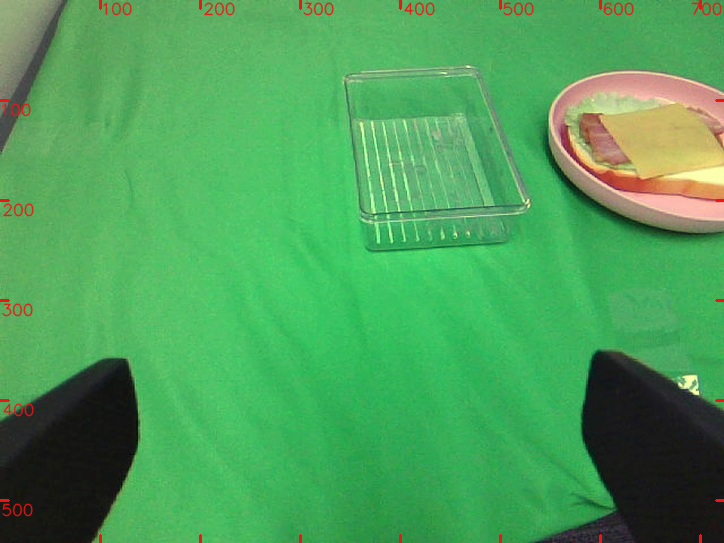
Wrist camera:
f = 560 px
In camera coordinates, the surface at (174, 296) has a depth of 42.9 cm.
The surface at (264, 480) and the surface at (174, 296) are 15.8 cm apart.
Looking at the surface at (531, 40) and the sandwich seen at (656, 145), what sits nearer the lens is the sandwich seen at (656, 145).
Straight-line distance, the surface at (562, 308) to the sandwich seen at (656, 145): 19.2 cm.
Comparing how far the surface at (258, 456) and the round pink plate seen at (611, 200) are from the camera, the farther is the round pink plate seen at (611, 200).
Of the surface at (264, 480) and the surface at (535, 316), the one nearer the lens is the surface at (264, 480).
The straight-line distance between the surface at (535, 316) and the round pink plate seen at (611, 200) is 13.1 cm.
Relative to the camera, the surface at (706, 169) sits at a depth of 49.0 cm.
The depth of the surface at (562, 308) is 42.8 cm.
